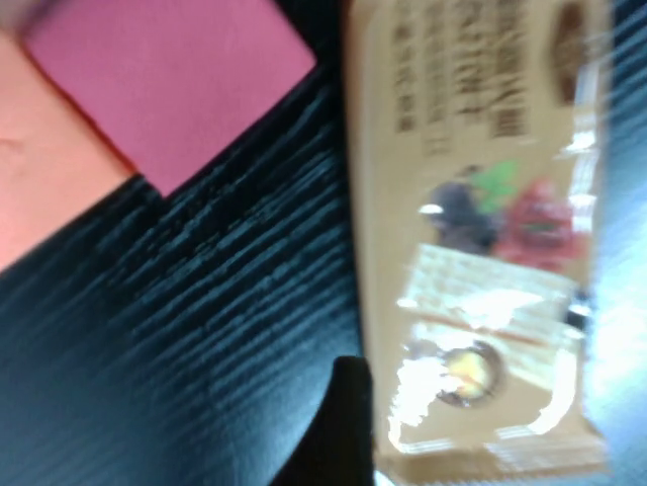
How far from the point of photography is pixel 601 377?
0.544 ft

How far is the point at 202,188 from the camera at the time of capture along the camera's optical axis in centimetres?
15.0

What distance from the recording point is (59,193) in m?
0.125

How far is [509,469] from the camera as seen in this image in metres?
0.155

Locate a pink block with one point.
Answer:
(167, 71)

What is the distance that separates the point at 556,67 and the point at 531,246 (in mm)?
39

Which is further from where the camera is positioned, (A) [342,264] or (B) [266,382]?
(A) [342,264]

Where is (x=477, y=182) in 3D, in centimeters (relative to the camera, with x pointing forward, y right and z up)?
(13.3, 3.4, 1.5)

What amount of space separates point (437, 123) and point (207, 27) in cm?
5.0

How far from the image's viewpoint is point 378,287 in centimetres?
14.2

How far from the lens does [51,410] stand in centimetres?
17.3

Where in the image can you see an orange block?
(40, 172)

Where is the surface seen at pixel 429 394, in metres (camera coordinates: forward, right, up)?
(0.149, 0.027, -0.035)

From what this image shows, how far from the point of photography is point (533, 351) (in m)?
0.146

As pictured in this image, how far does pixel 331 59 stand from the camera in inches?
5.46

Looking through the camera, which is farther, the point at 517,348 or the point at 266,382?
the point at 517,348

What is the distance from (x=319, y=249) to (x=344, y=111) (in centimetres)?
3.5

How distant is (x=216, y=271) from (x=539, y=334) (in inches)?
3.17

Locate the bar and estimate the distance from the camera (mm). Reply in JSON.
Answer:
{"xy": [475, 254], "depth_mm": 138}

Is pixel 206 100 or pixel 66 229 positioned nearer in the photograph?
pixel 206 100
